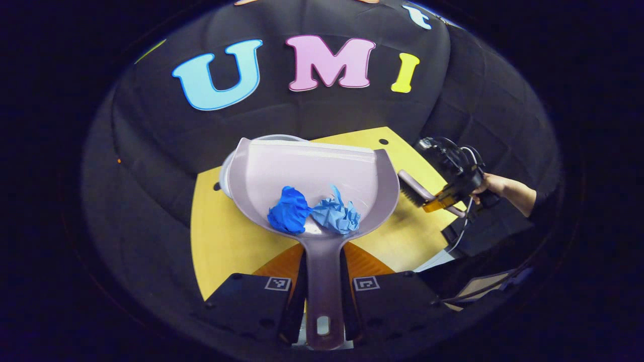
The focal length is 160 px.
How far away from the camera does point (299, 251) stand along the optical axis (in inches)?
4.66

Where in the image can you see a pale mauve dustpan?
[306,171]

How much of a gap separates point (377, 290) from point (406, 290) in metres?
0.02

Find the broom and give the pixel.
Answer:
(415, 193)

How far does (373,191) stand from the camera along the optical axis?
188mm

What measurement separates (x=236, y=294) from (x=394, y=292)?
0.08m

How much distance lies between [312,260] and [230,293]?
0.228ft

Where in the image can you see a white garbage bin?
(224, 172)

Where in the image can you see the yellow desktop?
(226,236)

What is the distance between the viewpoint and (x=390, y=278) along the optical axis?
0.228ft

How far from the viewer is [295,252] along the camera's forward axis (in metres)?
0.12

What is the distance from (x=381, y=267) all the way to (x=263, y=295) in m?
0.08

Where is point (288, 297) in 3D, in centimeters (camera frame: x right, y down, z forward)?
(-1.6, 6.3, 5.9)

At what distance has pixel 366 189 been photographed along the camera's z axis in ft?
0.62

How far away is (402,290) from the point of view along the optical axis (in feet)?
0.19

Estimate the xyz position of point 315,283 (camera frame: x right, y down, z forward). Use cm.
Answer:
(-0.4, 8.3, 9.8)

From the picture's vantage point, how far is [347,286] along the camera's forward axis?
7.5cm

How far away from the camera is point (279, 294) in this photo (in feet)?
0.20
